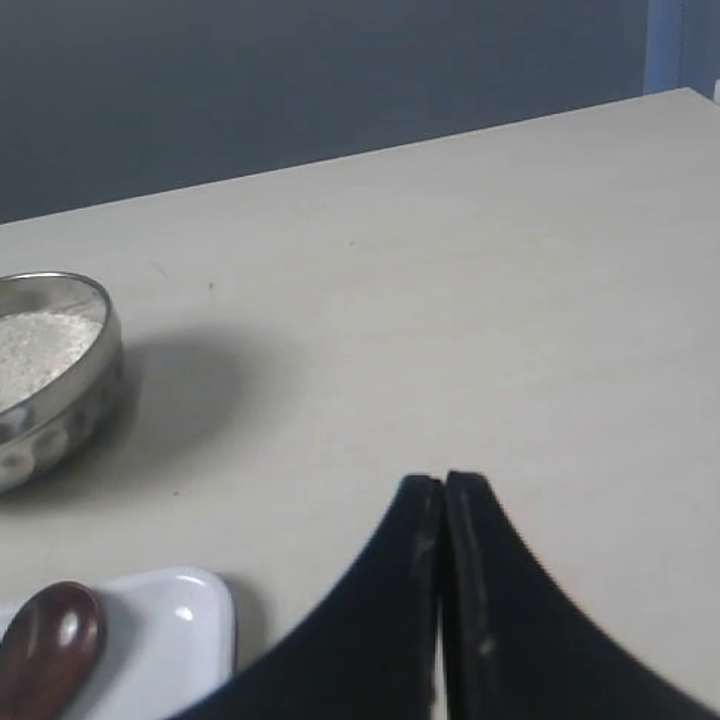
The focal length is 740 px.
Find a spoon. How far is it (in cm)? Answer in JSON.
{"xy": [50, 651], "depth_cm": 27.8}
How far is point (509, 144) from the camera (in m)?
0.635
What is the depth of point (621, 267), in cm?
46.5
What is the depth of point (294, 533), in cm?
33.2
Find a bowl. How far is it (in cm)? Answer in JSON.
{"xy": [29, 435], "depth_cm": 32.8}
